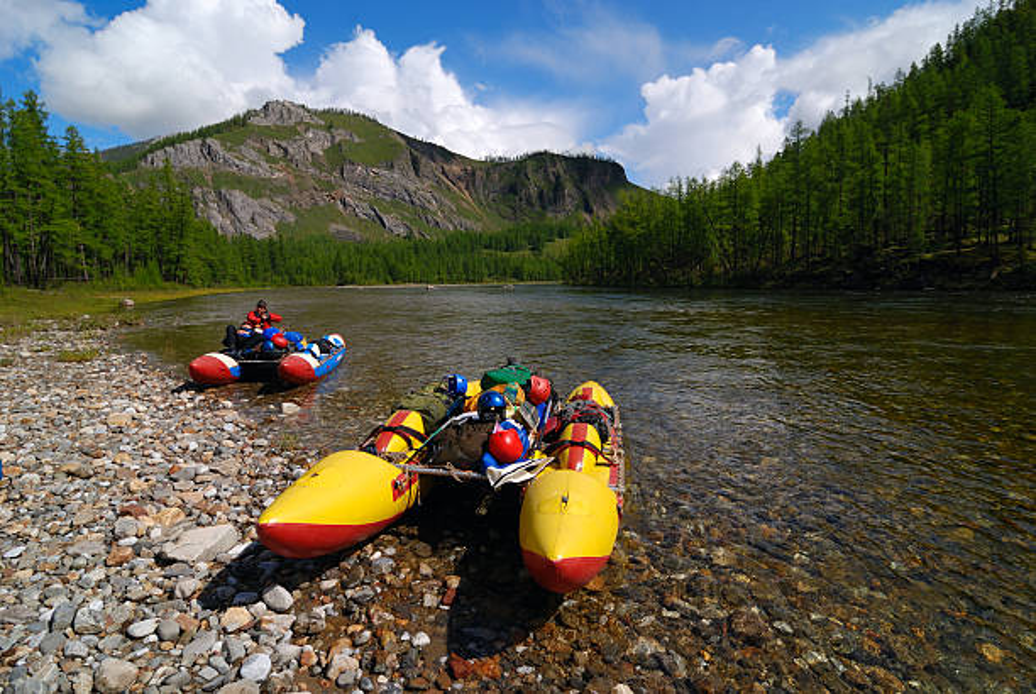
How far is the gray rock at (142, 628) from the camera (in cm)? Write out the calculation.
Opposite edges: (125, 632), (158, 624)
Real size ≈ 34.6 cm
Size in pixels = √((158 − 125)² + (632 − 624)²) = 34 px
Focal length ≈ 450 px
Distance = focal length × real size / size in pixels = 450 × 34.6 / 34 = 457.9 cm
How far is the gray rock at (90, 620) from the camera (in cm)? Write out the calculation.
Opposite edges: (73, 621), (104, 621)
Real size ≈ 31.0 cm
Size in pixels = 104 − 73 = 31 px
Distance = focal length × real size / size in pixels = 450 × 31.0 / 31 = 450.0 cm
